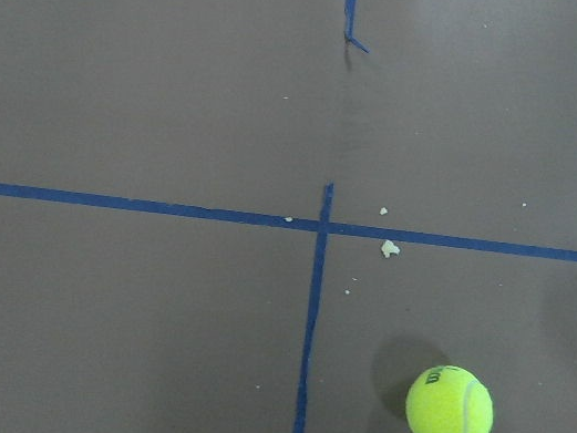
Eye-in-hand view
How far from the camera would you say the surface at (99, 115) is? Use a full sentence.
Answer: The estimated depth of the surface at (99, 115) from the camera is 440 millimetres.
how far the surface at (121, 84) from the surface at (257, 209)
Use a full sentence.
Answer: The distance of the surface at (121, 84) from the surface at (257, 209) is about 158 millimetres.
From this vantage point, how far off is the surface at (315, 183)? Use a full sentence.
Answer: The surface at (315, 183) appears at a camera distance of 454 millimetres.
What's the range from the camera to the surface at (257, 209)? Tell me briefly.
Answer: The camera depth at the surface at (257, 209) is 448 millimetres.
